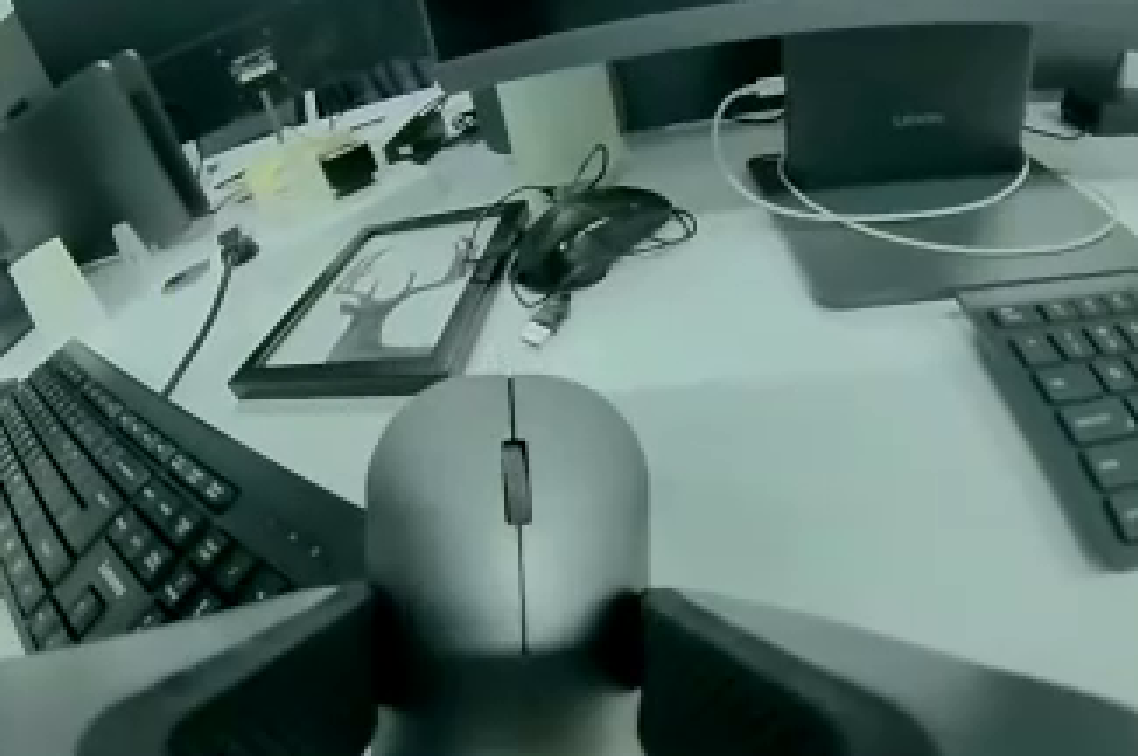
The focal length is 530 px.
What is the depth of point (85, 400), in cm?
30.0
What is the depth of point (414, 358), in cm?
27.5
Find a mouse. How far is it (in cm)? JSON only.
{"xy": [583, 232], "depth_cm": 30.6}
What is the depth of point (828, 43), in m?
0.27
